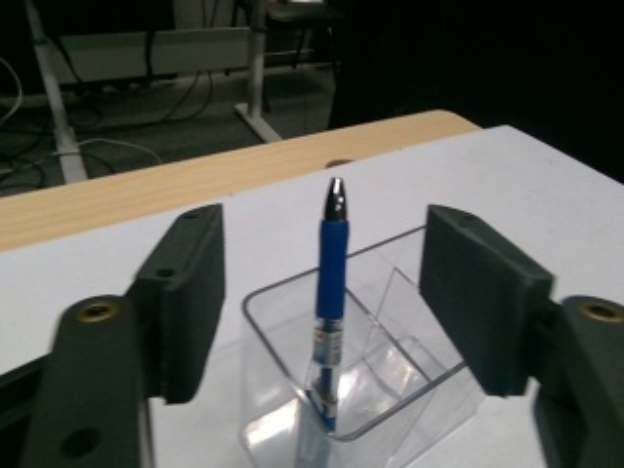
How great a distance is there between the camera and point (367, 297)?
20.6cm

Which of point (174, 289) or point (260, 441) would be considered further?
point (260, 441)

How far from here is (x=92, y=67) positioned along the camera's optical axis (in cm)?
137.6

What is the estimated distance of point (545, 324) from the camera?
0.08 metres

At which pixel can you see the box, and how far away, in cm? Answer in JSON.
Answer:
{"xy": [390, 381], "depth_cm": 24.7}

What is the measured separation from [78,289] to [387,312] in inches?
7.77

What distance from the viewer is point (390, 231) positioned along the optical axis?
0.36 m

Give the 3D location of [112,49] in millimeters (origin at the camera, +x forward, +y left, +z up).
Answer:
(1375, 664, 612)

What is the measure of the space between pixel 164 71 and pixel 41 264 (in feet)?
4.70

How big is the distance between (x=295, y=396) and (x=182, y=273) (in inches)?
2.71

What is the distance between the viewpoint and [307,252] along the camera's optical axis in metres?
0.33

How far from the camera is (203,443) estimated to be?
0.21 m

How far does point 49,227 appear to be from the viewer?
0.34m

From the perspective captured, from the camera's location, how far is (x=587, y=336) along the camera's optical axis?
0.210 ft

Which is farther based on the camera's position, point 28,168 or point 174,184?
point 28,168

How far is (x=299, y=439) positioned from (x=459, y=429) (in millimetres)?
132

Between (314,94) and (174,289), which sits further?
(314,94)

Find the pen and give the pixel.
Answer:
[328,293]

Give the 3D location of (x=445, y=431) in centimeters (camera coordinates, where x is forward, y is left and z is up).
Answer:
(22.1, -6.9, -10.3)
